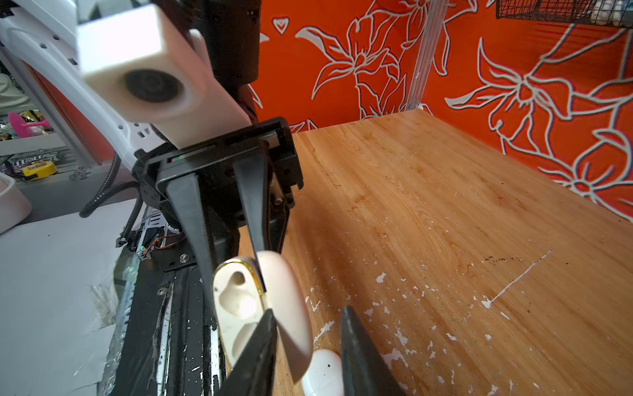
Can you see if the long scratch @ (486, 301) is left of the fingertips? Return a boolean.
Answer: False
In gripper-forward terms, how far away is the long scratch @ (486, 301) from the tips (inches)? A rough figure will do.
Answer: 6
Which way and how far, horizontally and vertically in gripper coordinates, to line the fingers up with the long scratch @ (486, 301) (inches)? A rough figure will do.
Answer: right: 10, then down: 7
